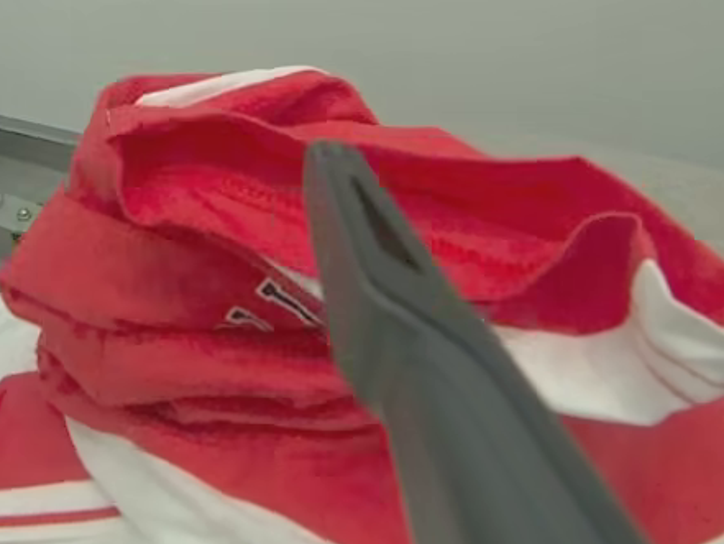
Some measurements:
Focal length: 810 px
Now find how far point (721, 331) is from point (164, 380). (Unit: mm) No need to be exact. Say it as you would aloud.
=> One hundred fourteen millimetres.
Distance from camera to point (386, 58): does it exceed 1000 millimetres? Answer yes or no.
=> No.
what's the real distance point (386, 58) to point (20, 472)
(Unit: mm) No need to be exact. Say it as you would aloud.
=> Five hundred sixty-one millimetres.
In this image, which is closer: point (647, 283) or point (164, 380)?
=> Point (647, 283).
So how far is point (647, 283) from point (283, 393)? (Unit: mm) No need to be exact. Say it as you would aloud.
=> Seventy-nine millimetres.
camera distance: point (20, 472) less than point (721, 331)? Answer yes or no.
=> No.
